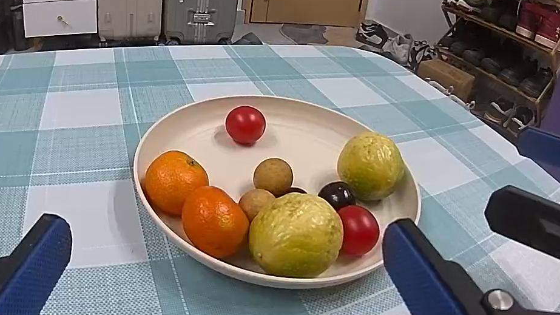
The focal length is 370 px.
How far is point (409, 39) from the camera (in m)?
2.31
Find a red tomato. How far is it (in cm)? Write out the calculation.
Location: (244, 122)
Edge pixels: (227, 116), (263, 134)
Size in pixels = √((263 − 227)² + (134 − 116)²) = 40 px
Actual size ≈ 3.7 cm
Depth = focal length × actual size / size in pixels = 370 × 3.7 / 40 = 34.2 cm
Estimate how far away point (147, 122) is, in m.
0.39
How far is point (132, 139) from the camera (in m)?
0.35
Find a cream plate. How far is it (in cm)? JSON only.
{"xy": [308, 136], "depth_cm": 37.2}
